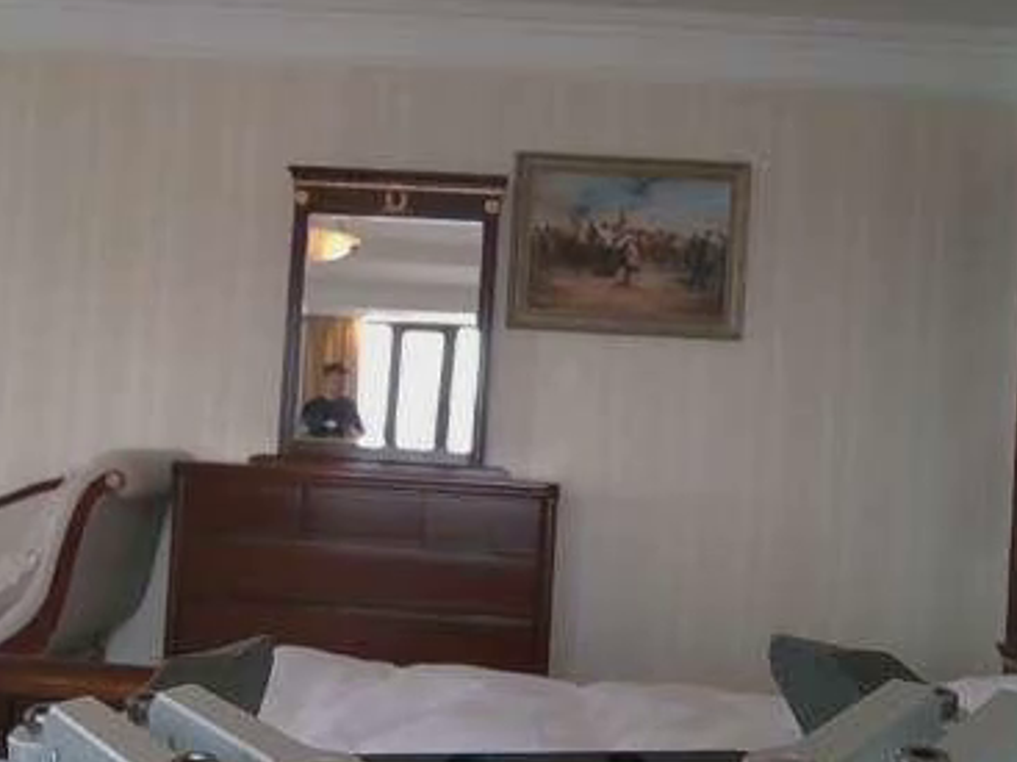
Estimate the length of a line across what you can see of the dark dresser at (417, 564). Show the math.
True span ≈ 111.5 cm
Edge pixels: (173, 552), (552, 572)
Apparent span = √((552 - 173)² + (572 - 552)²) = 380 px
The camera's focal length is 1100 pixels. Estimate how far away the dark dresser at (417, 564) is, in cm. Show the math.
Distance = focal length · true span / apparent span = 1100 · 111.5 / 380 = 322.8 cm
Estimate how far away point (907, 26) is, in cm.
365.4
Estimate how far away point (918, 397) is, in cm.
364.7
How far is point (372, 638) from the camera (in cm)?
319.8
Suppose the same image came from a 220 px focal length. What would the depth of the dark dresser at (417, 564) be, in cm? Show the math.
Distance = focal length · true span / apparent span = 220 · 111.5 / 380 = 64.6 cm
